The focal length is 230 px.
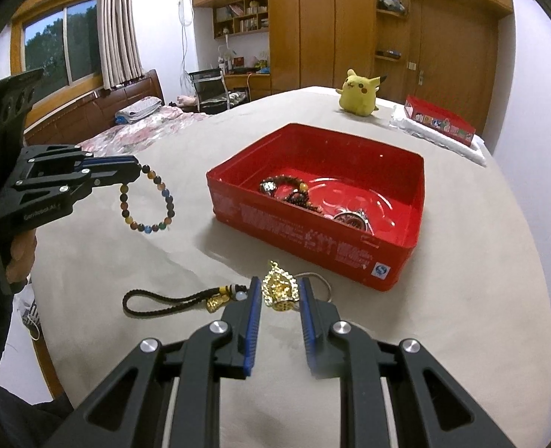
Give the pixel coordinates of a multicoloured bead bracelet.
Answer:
[147, 201]

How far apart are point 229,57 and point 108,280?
3493mm

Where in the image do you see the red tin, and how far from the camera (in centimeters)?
(309, 227), 21.9 centimeters

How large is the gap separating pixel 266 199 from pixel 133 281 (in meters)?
0.185

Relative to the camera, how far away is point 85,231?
0.985 ft

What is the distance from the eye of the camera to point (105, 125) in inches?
70.05

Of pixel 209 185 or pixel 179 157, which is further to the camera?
pixel 179 157

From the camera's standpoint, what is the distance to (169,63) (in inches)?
85.61

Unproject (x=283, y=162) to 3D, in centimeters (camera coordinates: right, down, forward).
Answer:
(1.4, -11.3, 41.0)

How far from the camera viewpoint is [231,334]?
0.076 m

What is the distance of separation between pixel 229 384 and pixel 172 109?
260.9cm

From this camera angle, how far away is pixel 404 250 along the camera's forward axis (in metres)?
0.172

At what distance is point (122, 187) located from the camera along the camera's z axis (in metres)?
0.158

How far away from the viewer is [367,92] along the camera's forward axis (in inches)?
24.13

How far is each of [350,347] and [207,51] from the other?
3678 millimetres

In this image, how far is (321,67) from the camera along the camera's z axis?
183.7 cm

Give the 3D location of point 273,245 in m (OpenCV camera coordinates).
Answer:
(-0.002, 0.025, 0.267)

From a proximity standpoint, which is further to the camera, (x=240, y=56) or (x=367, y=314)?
(x=240, y=56)

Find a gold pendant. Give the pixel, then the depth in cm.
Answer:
(279, 291), 11.8 cm

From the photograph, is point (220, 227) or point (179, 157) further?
point (179, 157)

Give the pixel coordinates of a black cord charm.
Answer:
[175, 304]
